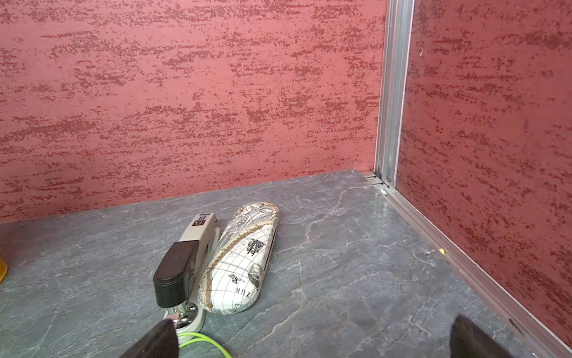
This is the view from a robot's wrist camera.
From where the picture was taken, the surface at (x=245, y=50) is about 44.0 centimetres away.
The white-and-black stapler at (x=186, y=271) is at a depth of 25.2 centimetres.
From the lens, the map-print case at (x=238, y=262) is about 28.6 centimetres away.
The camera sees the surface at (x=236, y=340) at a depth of 25.3 centimetres.
